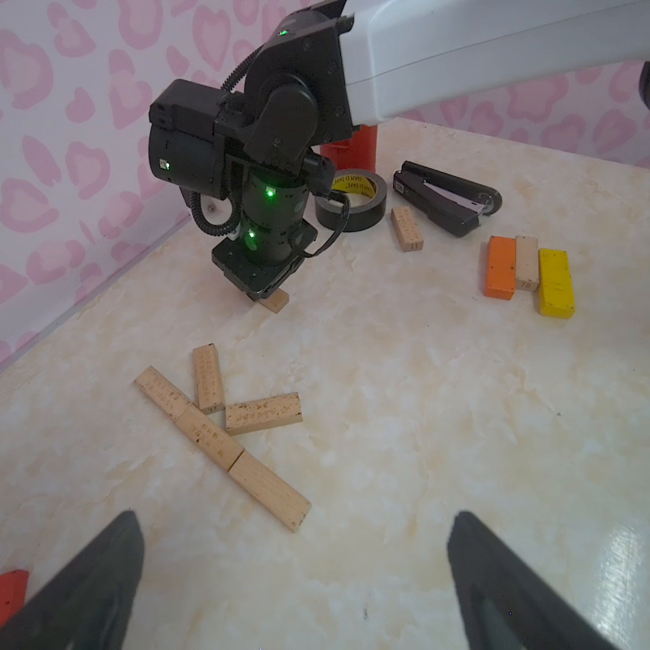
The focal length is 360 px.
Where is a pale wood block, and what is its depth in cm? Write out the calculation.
Location: (275, 411)
Endpoints: (226, 421), (300, 406)
Apparent size = √((300 − 226)² + (421 − 406)²) = 76 px
Real size ≈ 7.4 cm
Distance from the camera = focal length × real size ÷ apparent size = 360 × 7.4 ÷ 76 = 35.1 cm
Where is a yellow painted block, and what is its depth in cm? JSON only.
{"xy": [557, 283], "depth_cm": 40.7}
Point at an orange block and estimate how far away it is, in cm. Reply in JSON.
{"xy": [499, 287], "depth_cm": 41.3}
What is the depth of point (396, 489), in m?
0.318
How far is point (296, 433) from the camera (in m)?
0.359
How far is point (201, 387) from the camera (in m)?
0.384
